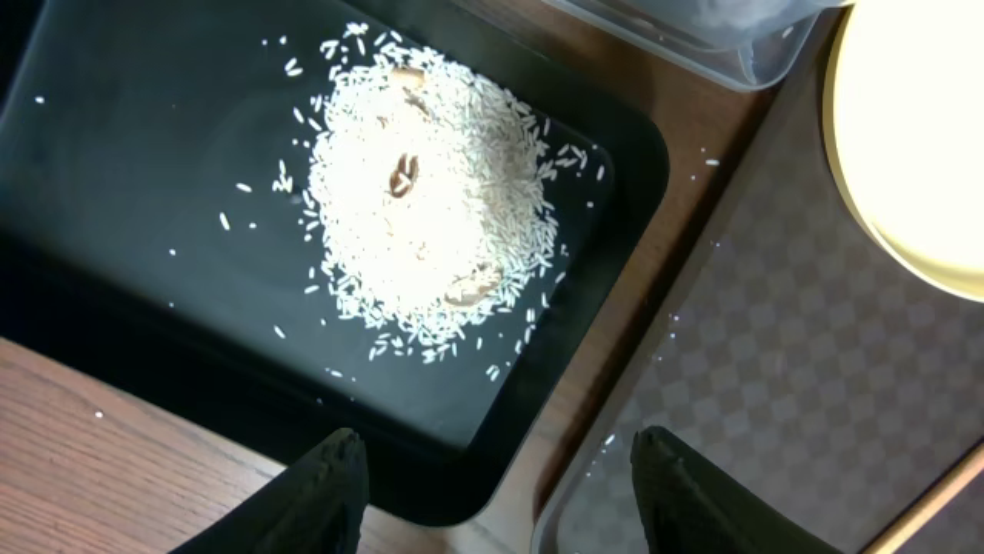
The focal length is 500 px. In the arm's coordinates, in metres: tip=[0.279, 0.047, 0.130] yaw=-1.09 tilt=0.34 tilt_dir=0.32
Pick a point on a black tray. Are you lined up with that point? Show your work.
Black tray: pixel (162, 123)
Where the gripper would land: (477, 315)
Gap right in the picture ~ -0.137 m
Gap up in the picture ~ 0.084 m
Picture right, in the arm's axes = (cos(yaw), sin(yaw)) = (cos(-1.09), sin(-1.09)) = (0.462, -0.887)
Picture up, in the arm's axes = (-sin(yaw), cos(yaw)) = (0.887, 0.462)
Move = gap right * picture right + gap up * picture up = -0.137 * (0.462, -0.887) + 0.084 * (0.887, 0.462) = (0.011, 0.160) m
Goal = tip + move = (0.279, 0.047) + (0.011, 0.160) = (0.290, 0.207) m
Distance to move = sqrt(0.011**2 + 0.160**2) = 0.160 m
Lined up (within 0.02 m)? 0.160 >= 0.02, so no
